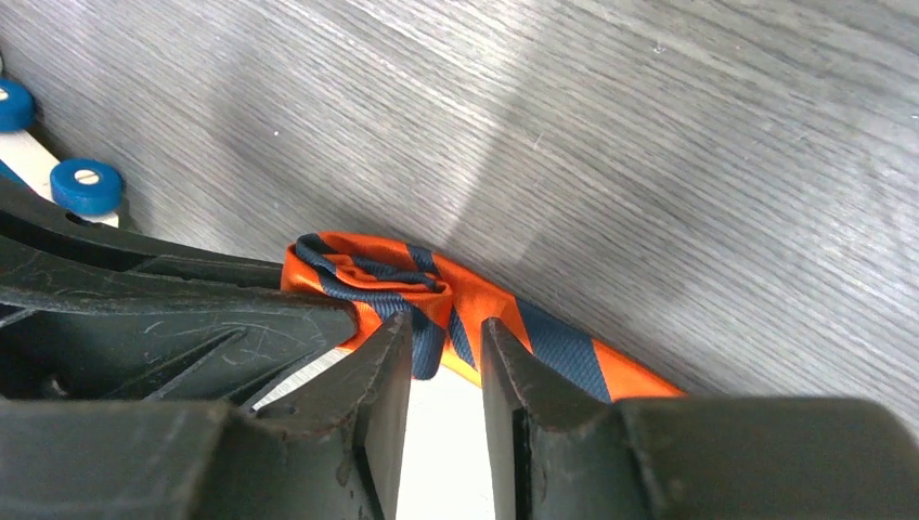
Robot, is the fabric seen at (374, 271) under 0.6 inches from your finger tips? no
